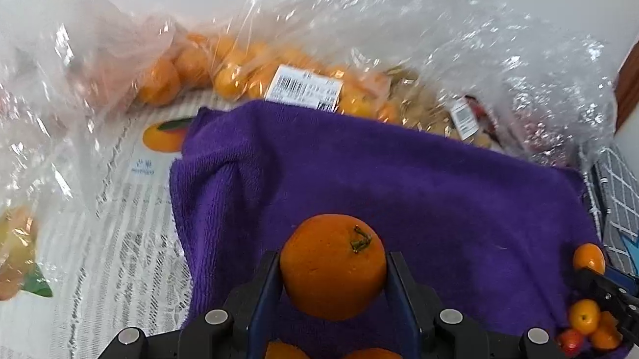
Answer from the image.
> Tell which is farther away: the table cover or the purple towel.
the purple towel
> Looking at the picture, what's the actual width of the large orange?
40 millimeters
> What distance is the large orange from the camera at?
102 millimeters
